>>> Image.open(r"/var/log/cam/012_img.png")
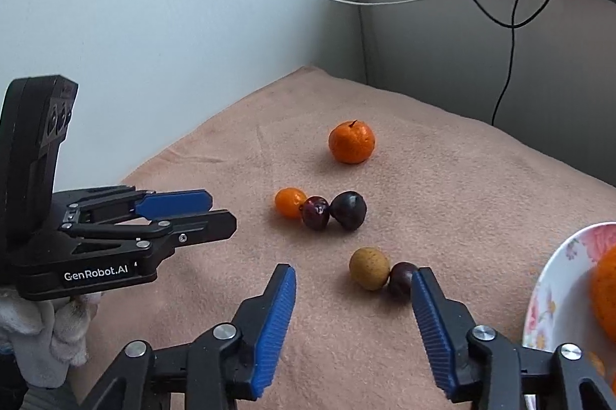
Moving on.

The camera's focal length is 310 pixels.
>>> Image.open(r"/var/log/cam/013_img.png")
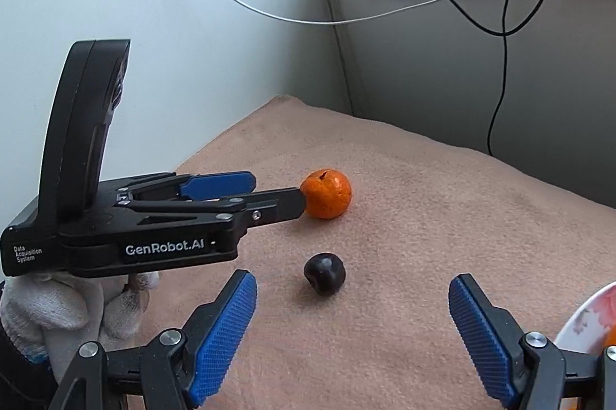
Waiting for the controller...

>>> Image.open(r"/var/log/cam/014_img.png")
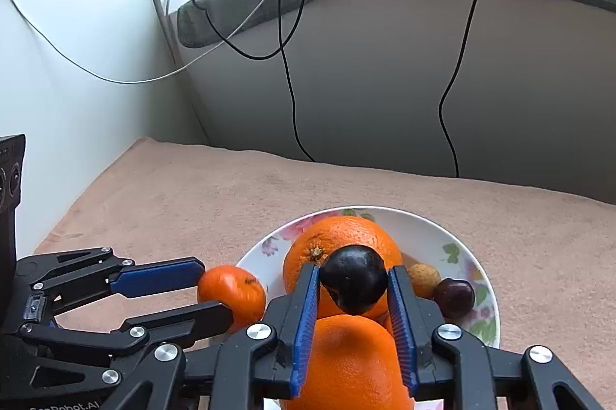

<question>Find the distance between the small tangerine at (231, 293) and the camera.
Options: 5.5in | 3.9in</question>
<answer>5.5in</answer>
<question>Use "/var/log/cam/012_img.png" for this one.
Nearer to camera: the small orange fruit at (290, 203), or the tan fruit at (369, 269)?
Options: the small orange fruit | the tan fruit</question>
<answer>the tan fruit</answer>
